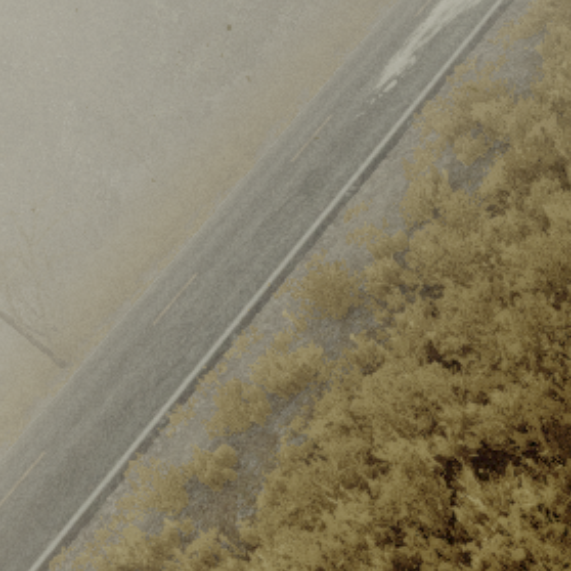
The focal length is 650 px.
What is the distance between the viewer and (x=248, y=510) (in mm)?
6712

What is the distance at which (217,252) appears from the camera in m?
14.3

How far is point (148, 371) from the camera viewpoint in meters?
11.7

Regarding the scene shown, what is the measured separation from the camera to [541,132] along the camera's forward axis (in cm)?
831

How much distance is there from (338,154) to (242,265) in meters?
2.93

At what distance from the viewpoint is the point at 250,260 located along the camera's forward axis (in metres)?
12.4

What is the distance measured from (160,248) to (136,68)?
17.7m

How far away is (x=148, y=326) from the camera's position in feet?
45.6

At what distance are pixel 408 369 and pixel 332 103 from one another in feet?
39.0

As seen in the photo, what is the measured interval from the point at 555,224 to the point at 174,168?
2687 cm

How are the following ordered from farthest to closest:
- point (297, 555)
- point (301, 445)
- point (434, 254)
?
1. point (434, 254)
2. point (301, 445)
3. point (297, 555)

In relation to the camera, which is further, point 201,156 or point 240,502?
point 201,156

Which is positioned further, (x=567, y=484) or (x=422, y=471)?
(x=422, y=471)

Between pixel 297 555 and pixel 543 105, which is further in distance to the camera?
pixel 543 105

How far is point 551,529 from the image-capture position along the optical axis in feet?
13.4

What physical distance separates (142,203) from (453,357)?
1100 inches

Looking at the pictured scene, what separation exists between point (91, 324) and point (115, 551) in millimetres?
14235

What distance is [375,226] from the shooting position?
1013 centimetres

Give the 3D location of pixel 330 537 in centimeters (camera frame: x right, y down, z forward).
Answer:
(35, 201, 506)

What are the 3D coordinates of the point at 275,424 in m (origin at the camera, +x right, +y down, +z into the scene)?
(-0.15, 1.67, 7.63)

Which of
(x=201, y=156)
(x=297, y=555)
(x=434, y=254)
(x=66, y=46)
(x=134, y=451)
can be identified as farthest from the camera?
(x=66, y=46)

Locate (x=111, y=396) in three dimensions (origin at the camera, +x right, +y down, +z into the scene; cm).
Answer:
(-336, 213, 1205)

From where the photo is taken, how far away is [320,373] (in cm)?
787
